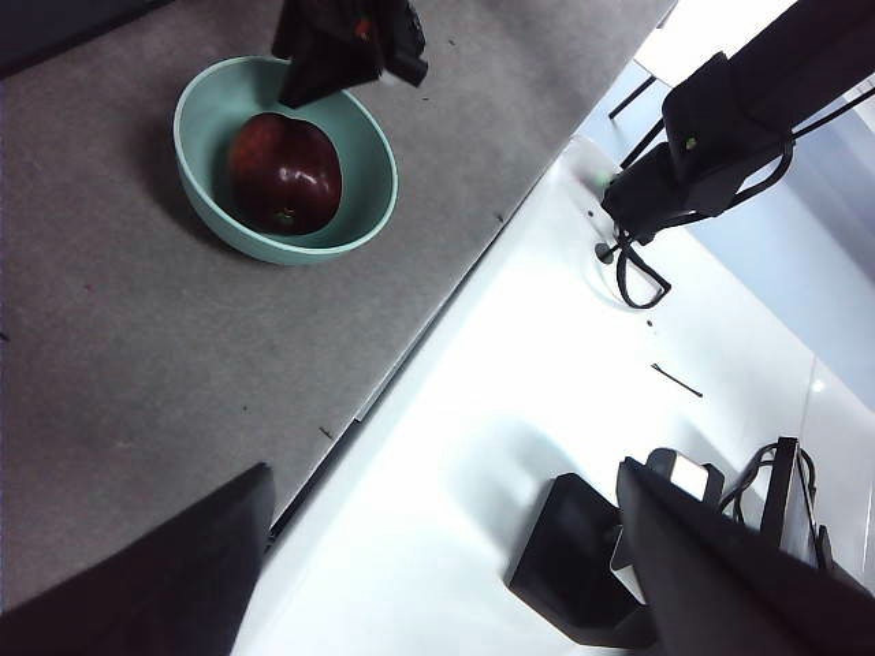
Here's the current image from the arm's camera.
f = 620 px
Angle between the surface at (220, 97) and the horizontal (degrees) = 66
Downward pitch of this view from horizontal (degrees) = 54
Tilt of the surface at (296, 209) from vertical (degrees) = 23
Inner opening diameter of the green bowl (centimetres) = 11.6
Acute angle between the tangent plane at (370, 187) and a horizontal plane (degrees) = 64
